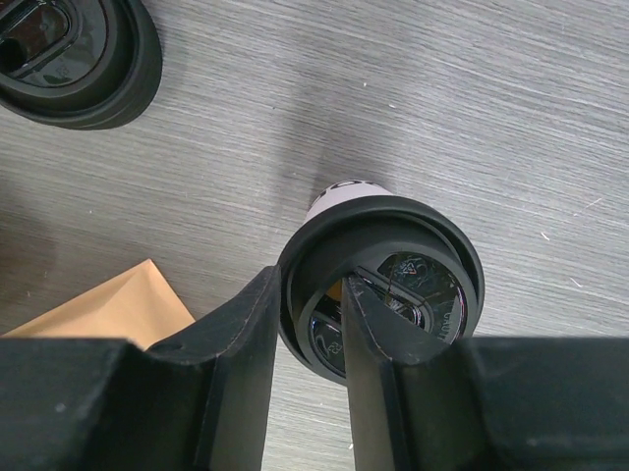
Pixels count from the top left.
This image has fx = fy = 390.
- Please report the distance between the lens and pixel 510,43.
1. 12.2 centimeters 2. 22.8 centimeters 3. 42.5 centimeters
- 2
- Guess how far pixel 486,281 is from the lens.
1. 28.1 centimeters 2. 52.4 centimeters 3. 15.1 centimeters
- 1
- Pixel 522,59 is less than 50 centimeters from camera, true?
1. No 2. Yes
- 2
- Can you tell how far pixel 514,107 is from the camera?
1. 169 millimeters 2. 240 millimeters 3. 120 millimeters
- 2
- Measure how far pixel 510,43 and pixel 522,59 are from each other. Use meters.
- 0.012 meters
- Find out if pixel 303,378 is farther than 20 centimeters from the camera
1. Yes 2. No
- 1
